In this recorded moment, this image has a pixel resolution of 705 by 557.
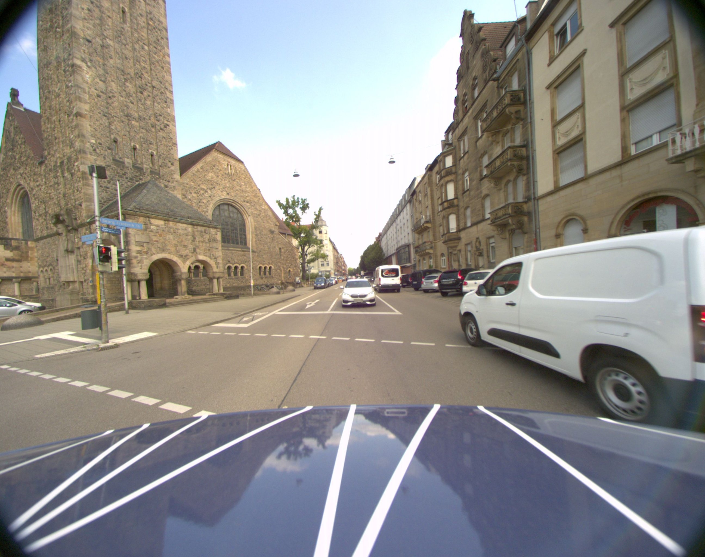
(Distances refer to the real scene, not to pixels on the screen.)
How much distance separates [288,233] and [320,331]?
43481mm

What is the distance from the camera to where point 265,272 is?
124ft

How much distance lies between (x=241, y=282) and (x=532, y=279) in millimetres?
34584

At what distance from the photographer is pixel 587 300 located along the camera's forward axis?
2549 mm

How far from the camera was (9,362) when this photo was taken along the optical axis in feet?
23.1

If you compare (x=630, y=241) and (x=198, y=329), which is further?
(x=630, y=241)

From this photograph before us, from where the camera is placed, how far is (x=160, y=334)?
31.6 feet

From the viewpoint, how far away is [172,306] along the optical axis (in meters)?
17.5

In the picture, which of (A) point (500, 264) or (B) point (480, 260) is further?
(B) point (480, 260)

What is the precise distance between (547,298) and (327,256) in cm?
6466

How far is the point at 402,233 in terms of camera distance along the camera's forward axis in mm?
58885

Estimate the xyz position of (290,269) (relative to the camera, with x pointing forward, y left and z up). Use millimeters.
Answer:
(44220, 11258, 2149)

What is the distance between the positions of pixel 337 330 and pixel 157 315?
497 inches

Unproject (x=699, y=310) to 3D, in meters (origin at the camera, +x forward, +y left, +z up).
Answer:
(1.74, -2.43, -0.21)

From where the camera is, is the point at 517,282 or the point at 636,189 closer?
the point at 517,282

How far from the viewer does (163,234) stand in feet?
60.8

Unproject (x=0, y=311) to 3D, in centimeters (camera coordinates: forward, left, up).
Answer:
(1642, 2344, -198)

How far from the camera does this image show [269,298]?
22.9 meters

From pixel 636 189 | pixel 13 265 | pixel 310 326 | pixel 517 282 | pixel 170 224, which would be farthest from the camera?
pixel 13 265

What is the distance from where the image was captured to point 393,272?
21152 mm

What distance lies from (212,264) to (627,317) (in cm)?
2492

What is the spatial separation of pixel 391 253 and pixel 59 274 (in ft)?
220

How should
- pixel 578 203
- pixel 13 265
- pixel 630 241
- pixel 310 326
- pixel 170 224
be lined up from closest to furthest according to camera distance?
pixel 310 326, pixel 630 241, pixel 578 203, pixel 170 224, pixel 13 265
